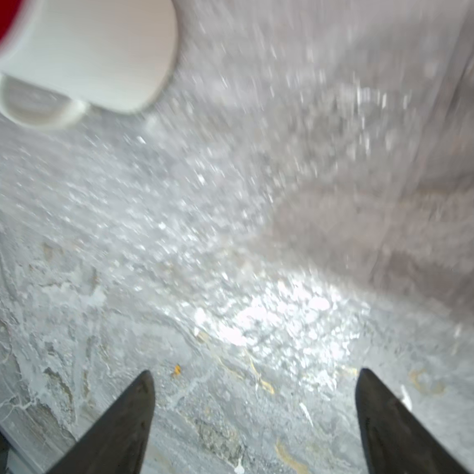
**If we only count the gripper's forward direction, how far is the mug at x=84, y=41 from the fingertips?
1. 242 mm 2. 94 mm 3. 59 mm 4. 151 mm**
2. 94 mm

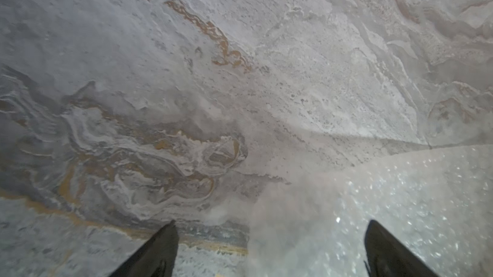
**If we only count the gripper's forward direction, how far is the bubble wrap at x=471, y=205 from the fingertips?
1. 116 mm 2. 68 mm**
2. 68 mm

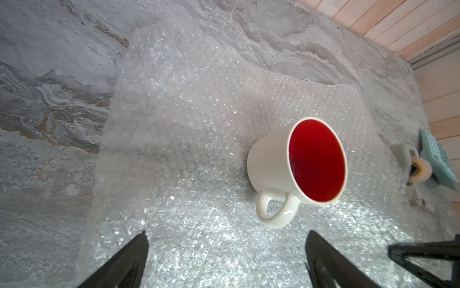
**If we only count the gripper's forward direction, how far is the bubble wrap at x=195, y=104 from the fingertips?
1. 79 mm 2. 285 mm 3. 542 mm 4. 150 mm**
4. 150 mm

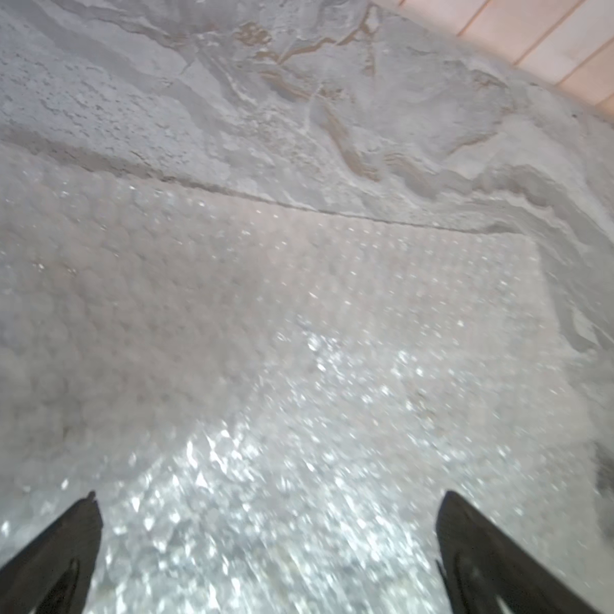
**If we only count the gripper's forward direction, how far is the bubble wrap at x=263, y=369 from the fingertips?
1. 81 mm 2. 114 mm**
1. 81 mm

